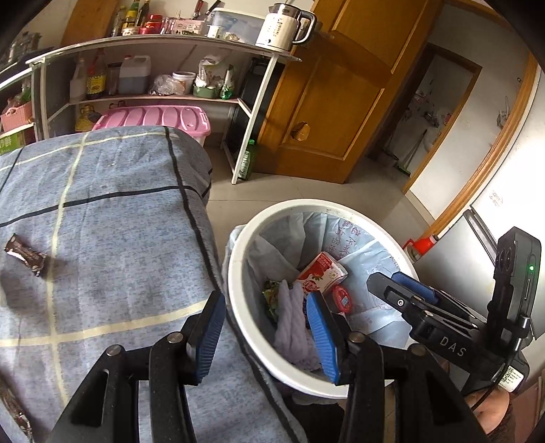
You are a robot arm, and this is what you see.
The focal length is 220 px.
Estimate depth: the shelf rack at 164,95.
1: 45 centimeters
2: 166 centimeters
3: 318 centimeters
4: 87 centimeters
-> 4: 87 centimeters
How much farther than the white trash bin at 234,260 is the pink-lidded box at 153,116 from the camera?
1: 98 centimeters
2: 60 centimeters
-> 2: 60 centimeters
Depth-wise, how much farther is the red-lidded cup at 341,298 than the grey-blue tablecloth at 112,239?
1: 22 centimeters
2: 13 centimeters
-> 2: 13 centimeters
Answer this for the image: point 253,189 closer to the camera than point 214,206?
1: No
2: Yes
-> 1: No
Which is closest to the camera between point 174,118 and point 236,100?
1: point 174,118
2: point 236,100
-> 1: point 174,118
